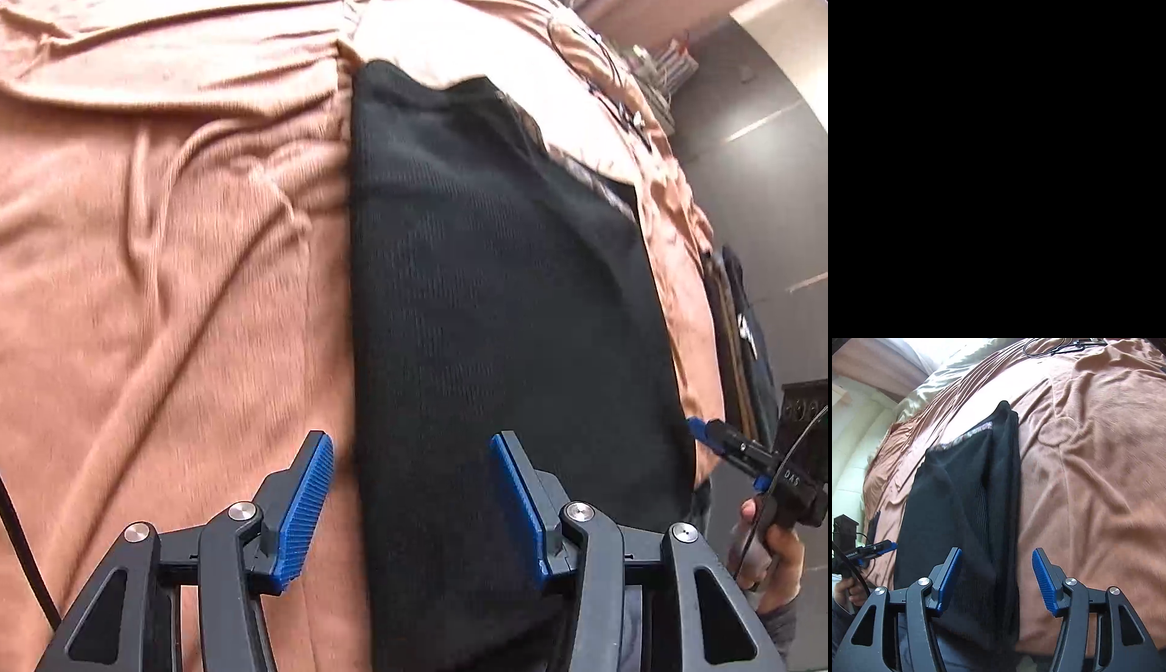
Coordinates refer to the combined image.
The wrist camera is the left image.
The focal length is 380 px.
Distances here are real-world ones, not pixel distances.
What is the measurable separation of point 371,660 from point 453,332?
0.505 ft

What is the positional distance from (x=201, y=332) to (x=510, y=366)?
0.14m

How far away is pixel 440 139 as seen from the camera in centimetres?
20.4

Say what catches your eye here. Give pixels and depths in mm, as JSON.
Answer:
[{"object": "brown blanket", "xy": [132, 282], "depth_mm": 117}, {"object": "black knit garment", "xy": [498, 308], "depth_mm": 180}]

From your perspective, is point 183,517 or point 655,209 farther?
point 655,209

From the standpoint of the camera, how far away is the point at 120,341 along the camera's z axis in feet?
0.36

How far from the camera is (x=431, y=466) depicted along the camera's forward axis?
144 mm

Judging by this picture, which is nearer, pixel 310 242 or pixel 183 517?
pixel 183 517

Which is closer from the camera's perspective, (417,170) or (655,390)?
(417,170)

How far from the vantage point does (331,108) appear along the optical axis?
0.632ft

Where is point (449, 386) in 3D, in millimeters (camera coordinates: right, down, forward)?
(15, 21, 157)

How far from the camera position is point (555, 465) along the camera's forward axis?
175 millimetres

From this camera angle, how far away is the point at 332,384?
0.498 ft

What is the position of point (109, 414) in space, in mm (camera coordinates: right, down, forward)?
(-112, 29, 102)

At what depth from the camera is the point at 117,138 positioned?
0.394 ft

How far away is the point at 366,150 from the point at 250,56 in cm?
11.8

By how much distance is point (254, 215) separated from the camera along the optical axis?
15.1 centimetres

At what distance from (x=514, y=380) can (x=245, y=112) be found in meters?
0.20
